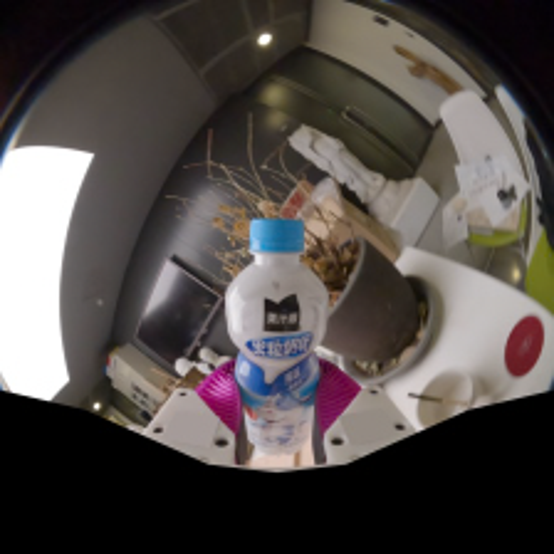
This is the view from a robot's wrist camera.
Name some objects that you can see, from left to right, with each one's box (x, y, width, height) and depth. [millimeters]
- cardboard box: [106, 344, 67, 72], 2772 mm
- black monitor: [136, 260, 87, 109], 2675 mm
- dark plant pot: [322, 237, 98, 127], 320 mm
- dark plant pot: [339, 275, 99, 111], 374 mm

